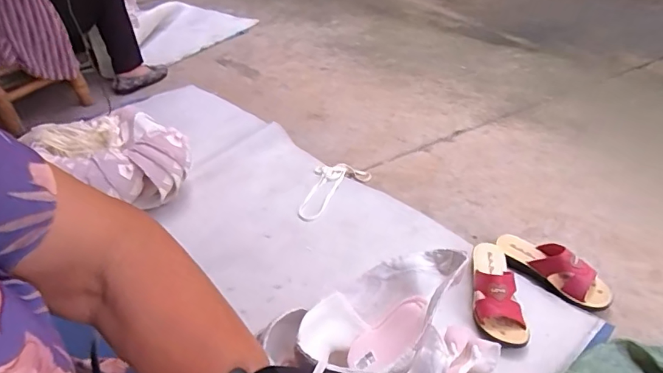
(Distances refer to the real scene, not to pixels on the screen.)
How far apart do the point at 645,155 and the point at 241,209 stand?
3.791ft

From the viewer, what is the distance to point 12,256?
0.24m

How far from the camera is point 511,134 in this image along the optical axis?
1375 mm

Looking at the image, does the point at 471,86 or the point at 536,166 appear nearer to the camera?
the point at 536,166

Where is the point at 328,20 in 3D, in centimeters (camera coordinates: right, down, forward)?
(-1.6, -78.7, 218.4)

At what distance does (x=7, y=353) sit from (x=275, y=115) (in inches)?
53.22

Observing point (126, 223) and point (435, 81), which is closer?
point (126, 223)

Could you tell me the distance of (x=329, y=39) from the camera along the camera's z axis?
6.746 ft

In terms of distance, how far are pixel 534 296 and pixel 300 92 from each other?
1082mm

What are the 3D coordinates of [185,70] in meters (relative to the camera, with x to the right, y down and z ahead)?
(-0.590, -0.469, 1.853)

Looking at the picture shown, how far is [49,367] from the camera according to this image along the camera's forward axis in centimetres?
21.9

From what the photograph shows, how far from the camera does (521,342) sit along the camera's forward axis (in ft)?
2.64

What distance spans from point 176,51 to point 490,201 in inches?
64.50

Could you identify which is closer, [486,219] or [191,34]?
[486,219]

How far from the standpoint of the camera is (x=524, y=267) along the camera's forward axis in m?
0.94

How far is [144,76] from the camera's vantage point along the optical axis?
1.77 meters

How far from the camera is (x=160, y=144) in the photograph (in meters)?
1.14

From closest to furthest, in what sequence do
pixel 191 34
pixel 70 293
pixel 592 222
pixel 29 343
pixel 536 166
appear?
pixel 29 343, pixel 70 293, pixel 592 222, pixel 536 166, pixel 191 34

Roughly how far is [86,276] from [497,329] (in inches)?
29.20

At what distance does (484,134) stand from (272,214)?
68.6 cm

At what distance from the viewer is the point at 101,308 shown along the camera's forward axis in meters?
0.30

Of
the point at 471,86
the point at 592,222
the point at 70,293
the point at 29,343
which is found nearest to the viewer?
the point at 29,343

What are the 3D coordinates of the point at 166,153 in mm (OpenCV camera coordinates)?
(-409, -82, 1140)
